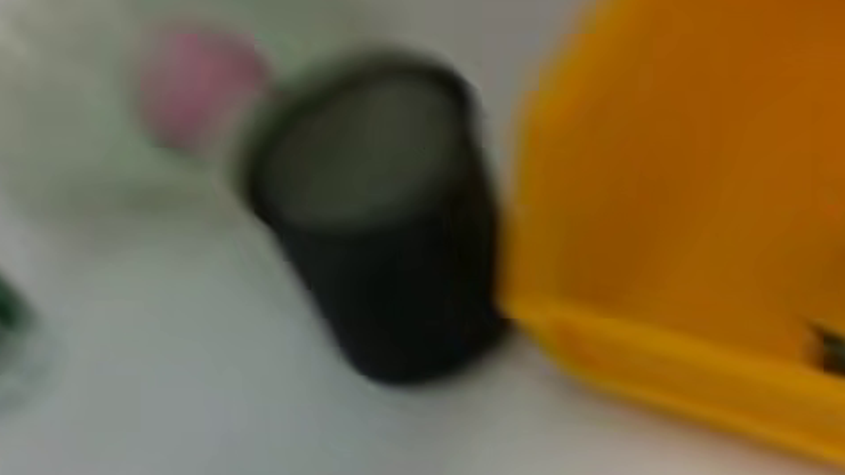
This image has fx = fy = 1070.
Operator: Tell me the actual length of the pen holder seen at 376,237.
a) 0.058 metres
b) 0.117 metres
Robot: b) 0.117 metres
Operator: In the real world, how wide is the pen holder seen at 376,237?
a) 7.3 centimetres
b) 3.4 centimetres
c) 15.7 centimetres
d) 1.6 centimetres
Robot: a) 7.3 centimetres
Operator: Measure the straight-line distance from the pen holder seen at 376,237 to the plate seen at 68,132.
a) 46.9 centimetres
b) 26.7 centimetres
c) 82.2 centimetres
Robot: b) 26.7 centimetres
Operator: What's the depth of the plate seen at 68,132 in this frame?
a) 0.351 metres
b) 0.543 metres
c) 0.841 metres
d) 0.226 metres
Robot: b) 0.543 metres
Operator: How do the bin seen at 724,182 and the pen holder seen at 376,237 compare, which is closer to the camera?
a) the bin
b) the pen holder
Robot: b) the pen holder
